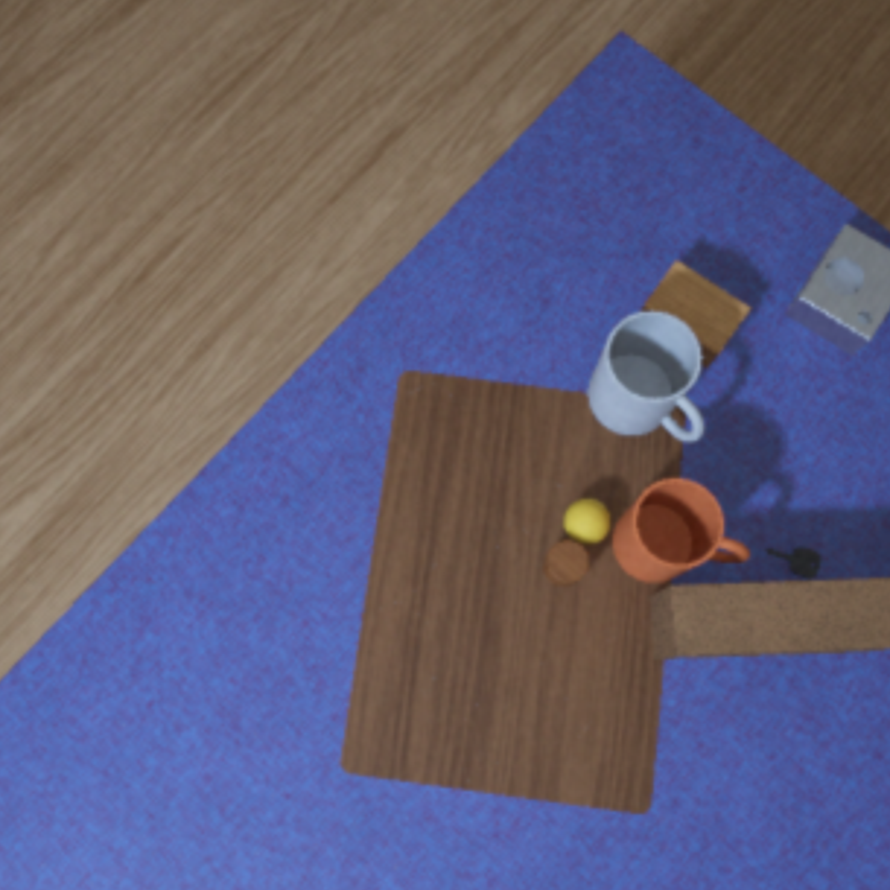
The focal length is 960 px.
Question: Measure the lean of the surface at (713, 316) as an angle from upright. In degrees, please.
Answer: 90

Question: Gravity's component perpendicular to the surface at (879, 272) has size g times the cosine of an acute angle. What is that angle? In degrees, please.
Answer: 1

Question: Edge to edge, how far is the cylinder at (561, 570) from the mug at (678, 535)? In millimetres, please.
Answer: 32

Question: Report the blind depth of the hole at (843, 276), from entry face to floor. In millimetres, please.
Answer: 19

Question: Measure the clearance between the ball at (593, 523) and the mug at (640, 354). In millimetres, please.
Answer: 77

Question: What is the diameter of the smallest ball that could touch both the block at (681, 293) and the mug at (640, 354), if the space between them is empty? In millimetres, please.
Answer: 24

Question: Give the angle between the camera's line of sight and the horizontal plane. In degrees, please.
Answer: 75

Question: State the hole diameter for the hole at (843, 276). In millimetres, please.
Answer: 39

